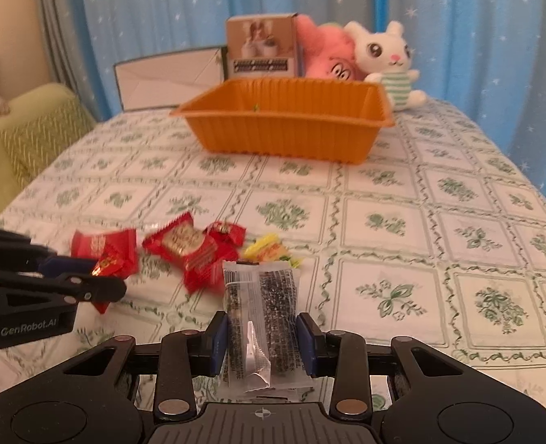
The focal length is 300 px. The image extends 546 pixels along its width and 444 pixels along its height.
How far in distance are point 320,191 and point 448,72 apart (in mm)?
613

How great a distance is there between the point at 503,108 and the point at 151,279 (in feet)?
2.96

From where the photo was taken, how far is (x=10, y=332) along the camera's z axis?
0.09 meters

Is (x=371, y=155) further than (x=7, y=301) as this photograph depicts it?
Yes

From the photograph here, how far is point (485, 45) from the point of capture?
540 millimetres

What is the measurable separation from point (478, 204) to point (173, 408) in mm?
363

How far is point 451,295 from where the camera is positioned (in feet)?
0.67

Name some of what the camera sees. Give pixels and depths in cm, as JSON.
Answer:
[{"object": "orange tray", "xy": [283, 128], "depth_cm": 34.3}, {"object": "dark sesame bar", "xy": [260, 314], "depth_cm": 13.5}]

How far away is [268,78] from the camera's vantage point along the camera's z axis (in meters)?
0.49

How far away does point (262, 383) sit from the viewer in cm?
12.1

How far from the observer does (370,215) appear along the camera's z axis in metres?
0.29

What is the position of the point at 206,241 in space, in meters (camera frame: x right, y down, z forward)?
(-0.051, 0.015, 0.228)

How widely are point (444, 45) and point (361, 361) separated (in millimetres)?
790

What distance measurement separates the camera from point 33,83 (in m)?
1.12

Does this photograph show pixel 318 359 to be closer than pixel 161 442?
No

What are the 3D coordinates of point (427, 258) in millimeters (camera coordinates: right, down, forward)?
(135, 29, 238)

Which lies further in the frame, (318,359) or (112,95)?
(112,95)

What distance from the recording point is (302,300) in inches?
8.40
